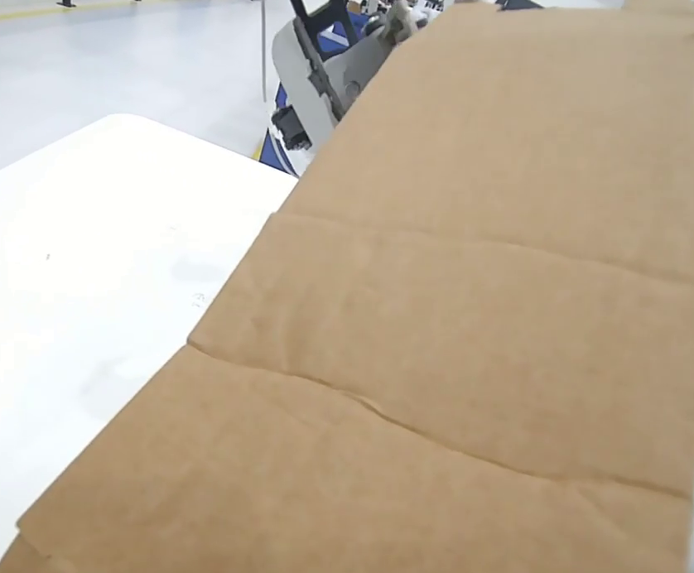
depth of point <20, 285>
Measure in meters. approximately 0.337 meters
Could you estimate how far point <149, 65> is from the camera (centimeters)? approximately 306.4 centimeters
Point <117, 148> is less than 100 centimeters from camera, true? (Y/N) Y
